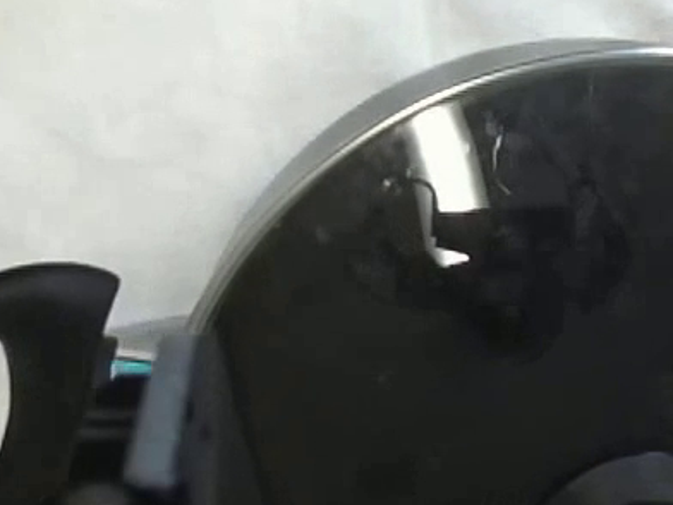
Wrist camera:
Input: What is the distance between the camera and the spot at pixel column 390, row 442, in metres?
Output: 0.339 m
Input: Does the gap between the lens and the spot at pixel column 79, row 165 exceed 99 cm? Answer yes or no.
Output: no
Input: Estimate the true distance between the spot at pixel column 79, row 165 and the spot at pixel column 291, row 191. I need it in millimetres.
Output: 142 mm
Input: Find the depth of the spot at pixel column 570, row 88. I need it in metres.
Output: 0.322 m
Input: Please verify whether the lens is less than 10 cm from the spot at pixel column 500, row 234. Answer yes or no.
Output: no
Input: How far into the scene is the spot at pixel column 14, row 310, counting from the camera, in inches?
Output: 13.4 in
